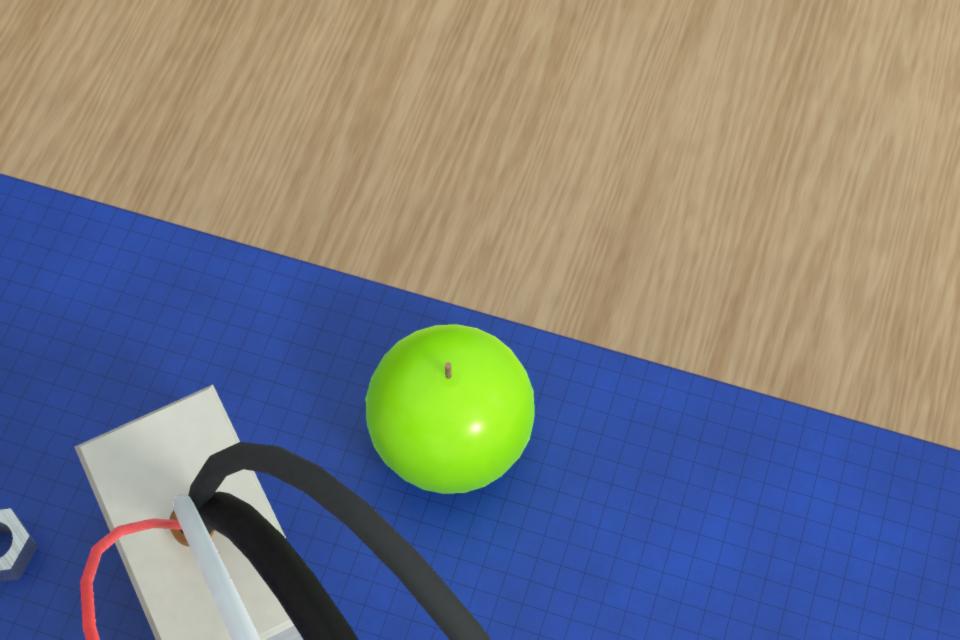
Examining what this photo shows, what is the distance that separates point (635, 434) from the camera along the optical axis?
646 millimetres

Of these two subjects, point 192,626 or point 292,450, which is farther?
point 292,450

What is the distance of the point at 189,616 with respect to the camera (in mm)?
544

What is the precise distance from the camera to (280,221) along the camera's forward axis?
1.528 meters

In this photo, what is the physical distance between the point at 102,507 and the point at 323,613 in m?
0.150

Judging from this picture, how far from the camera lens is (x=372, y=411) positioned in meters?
0.602

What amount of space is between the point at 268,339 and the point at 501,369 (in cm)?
12.3

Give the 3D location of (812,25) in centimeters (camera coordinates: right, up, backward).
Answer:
(35.6, 31.5, -163.5)

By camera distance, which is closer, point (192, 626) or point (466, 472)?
point (192, 626)

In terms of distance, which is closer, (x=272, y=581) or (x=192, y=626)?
(x=272, y=581)

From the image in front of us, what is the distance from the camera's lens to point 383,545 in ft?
1.319

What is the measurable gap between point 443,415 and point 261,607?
10.0 centimetres

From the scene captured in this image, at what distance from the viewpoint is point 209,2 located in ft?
5.418

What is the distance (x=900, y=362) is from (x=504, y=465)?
939 millimetres

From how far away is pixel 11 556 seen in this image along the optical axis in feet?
1.997

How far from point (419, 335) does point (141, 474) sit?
0.396 feet

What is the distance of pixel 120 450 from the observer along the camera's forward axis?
0.573 metres

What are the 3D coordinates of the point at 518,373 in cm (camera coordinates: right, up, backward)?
(1.5, -2.1, -60.4)

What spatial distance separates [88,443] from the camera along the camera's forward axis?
0.574 m

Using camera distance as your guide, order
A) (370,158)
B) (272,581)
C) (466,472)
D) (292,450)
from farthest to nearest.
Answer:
(370,158)
(292,450)
(466,472)
(272,581)

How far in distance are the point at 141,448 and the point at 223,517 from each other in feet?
0.258

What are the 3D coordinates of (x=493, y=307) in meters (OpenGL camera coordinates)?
(0.013, 0.012, -1.483)

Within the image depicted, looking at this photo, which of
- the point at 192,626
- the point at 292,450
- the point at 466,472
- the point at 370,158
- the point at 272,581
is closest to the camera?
the point at 272,581
